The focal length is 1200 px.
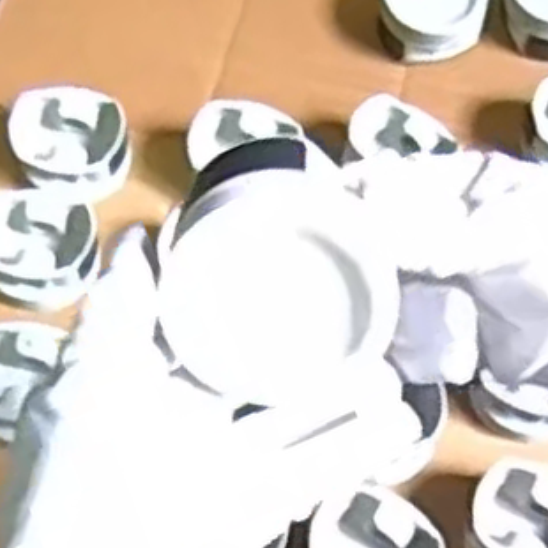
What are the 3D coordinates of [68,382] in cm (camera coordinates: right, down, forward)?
(-5.8, 3.1, 34.4)

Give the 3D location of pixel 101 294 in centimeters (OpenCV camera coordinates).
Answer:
(-5.3, 0.6, 37.4)

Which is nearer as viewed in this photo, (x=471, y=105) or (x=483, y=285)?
(x=483, y=285)

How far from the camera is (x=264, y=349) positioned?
39.4cm

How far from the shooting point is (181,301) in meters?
0.388

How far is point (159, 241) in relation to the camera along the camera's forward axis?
15.18 inches

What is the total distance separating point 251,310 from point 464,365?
0.256 feet

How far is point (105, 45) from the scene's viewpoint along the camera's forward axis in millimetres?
892

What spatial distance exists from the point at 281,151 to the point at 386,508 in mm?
370

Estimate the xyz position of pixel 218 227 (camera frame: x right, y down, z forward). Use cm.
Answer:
(-1.8, -1.5, 38.3)

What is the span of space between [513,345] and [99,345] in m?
0.149

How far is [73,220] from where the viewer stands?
792mm

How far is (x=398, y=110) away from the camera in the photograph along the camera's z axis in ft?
2.731

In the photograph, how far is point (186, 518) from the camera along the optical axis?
36.7cm

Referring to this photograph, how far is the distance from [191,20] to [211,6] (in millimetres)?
20

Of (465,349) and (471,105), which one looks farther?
(471,105)

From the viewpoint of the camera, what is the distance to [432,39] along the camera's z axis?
865 millimetres

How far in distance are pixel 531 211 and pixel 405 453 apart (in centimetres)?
36.6

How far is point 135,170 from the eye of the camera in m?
0.837

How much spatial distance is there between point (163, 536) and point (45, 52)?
1.976ft
